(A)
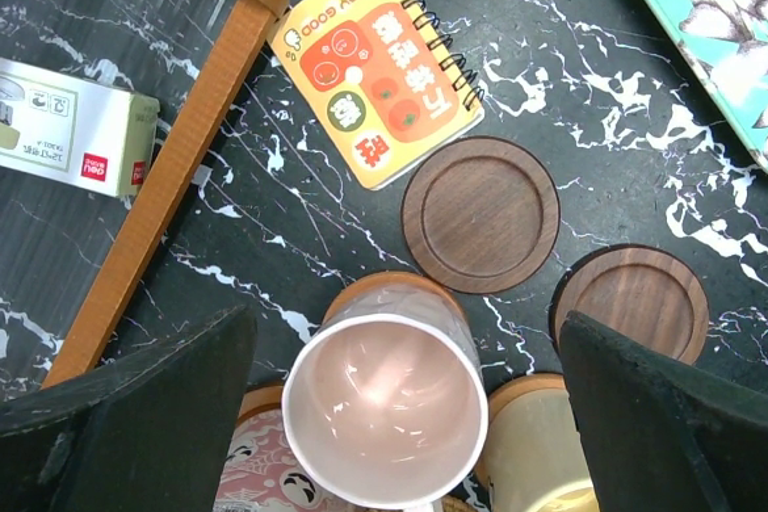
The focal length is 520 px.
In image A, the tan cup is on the right.
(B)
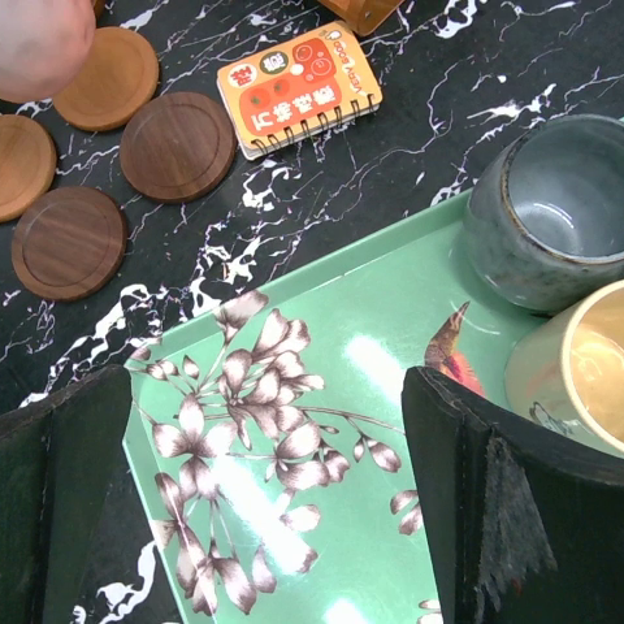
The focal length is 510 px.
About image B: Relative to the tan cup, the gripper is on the left.
